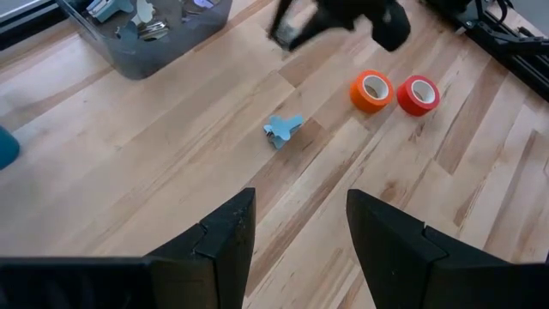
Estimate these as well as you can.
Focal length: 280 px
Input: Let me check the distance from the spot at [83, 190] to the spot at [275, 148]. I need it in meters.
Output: 0.226 meters
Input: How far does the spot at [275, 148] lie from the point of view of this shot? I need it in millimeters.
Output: 372 millimeters
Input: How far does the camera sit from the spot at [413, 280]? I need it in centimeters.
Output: 6.4 centimeters
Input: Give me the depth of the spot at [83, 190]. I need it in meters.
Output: 0.299 meters
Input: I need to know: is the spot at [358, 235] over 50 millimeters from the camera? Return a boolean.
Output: true
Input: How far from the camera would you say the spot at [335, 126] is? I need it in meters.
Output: 0.408 meters
